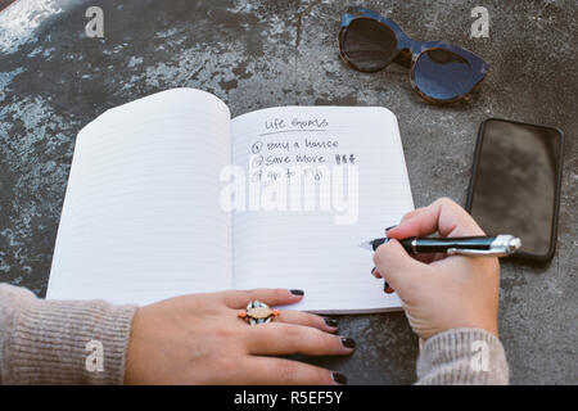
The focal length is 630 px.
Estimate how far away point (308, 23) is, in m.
0.68
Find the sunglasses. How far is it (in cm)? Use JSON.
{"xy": [418, 55], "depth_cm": 62.3}
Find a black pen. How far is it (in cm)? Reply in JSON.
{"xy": [456, 245], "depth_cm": 45.9}
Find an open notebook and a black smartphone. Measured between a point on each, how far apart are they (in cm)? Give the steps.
Open notebook: pixel (194, 194), depth ~ 53.1 cm
Black smartphone: pixel (518, 184), depth ~ 54.3 cm
Offset in the image plane ~ 27.9 cm
Depth offset = 54.3 - 53.1 = 1.2 cm
Straight-line distance = sqrt(offset in the image plane**2 + depth offset**2) = sqrt(27.9**2 + 1.2**2) = 27.9 cm
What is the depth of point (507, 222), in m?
0.53
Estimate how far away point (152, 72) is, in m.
0.65
